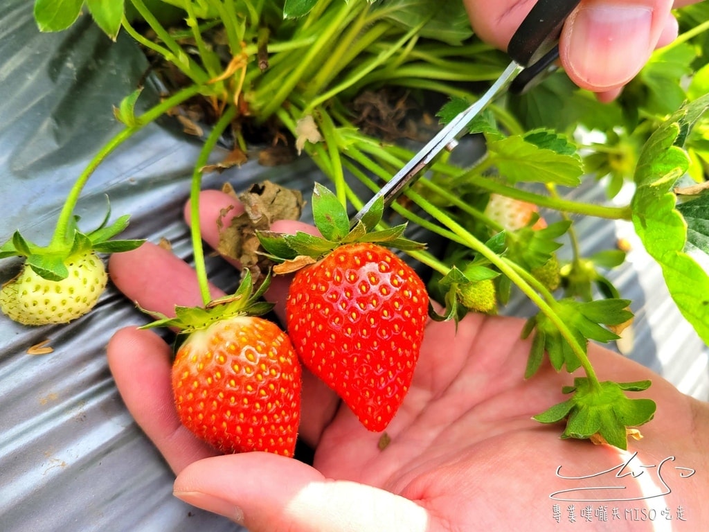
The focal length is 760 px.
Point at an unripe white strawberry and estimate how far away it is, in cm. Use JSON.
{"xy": [512, 213], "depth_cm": 23.7}
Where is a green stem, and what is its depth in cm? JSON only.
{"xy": [195, 199], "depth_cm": 20.0}
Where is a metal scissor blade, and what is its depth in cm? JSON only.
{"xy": [438, 143], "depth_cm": 18.9}
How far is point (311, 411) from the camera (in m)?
0.22
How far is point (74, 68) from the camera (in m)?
0.22
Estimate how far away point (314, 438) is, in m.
0.22
